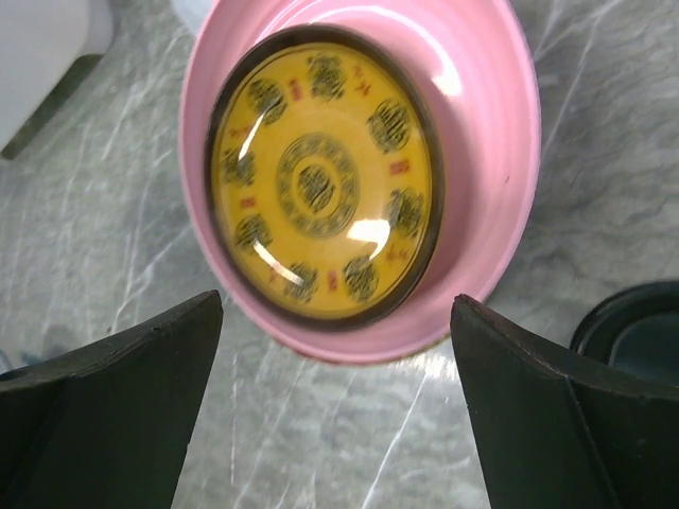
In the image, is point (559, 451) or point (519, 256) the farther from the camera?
point (519, 256)

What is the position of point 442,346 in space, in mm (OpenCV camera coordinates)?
(52, 51, 225)

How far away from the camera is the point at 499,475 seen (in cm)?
10.0

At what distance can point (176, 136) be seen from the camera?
343 millimetres

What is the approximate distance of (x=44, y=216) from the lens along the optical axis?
477mm

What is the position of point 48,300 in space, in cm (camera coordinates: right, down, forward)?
(-34.7, 5.6, 47.7)

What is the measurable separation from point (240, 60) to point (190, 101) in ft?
0.142

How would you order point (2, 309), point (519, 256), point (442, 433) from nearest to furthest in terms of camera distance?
point (519, 256), point (442, 433), point (2, 309)

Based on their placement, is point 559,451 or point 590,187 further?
point 590,187

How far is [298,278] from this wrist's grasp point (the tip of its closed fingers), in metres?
0.091

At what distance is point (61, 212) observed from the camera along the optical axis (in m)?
0.454

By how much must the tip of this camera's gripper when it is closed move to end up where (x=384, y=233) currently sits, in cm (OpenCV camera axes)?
(2.3, -2.7, 5.4)

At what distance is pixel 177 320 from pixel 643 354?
0.184 meters

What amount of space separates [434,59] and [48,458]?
17.5 cm

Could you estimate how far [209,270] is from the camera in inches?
12.80

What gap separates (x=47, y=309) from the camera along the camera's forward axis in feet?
1.574

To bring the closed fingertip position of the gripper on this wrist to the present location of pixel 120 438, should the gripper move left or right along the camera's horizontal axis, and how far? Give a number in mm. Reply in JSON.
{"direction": "left", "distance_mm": 42}

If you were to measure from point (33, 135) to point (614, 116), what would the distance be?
1.907 ft

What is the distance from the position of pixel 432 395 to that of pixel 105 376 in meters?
0.184

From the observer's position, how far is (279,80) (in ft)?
0.708

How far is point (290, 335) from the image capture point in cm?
22.7

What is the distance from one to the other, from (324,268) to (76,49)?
0.344 meters

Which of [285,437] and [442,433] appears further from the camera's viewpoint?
[285,437]

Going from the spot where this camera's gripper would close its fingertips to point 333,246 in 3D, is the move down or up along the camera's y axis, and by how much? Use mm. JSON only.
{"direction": "up", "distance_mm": 22}

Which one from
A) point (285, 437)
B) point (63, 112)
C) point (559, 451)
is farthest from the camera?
point (63, 112)

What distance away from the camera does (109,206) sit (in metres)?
0.400

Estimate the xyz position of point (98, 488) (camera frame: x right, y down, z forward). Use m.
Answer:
(-0.048, 0.045, 0.079)
